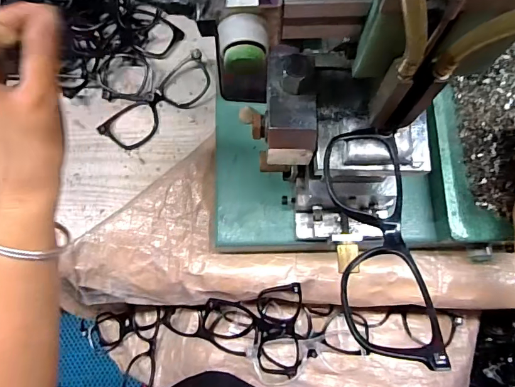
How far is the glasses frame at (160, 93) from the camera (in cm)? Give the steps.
Edges: (99, 134), (201, 54)
Actual span ≈ 14.7 cm
Span in pixels = sqrt((201 - 99)^2 + (134 - 54)^2) = 130 px
Focal length ≈ 410 px
Distance from the camera = focal length * actual span / span in pixels = 410 * 14.7 / 130 = 46.4 cm
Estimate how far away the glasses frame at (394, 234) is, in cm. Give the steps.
Edges: (346, 132), (401, 358)
Actual span ≈ 13.0 cm
Span in pixels = sqrt((401 - 346)^2 + (358 - 132)^2) = 233 px
Distance from the camera = focal length * actual span / span in pixels = 410 * 13.0 / 233 = 22.9 cm
